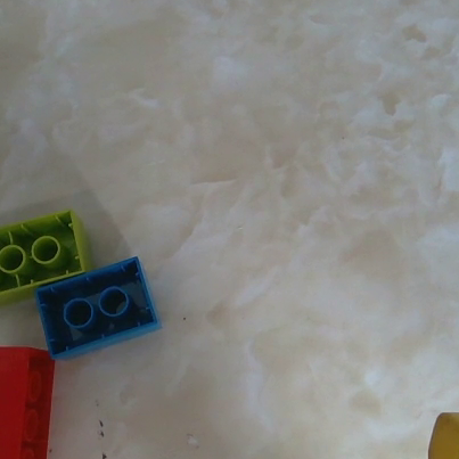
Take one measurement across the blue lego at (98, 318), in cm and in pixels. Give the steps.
Actual span ≈ 3.3 cm
Opposite edges: (84, 273), (107, 345)
Apparent span = √((107 − 84)² + (345 − 273)²) = 76 px
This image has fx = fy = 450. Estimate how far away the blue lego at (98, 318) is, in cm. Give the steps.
Depth = focal length × actual span ÷ apparent span = 450 × 3.3 ÷ 76 = 19.5 cm
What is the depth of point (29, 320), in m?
0.216
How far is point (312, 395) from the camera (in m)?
0.207
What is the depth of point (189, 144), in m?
0.239
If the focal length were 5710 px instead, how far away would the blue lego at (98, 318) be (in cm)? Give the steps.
Depth = focal length × actual span ÷ apparent span = 5710 × 3.3 ÷ 76 = 247.9 cm
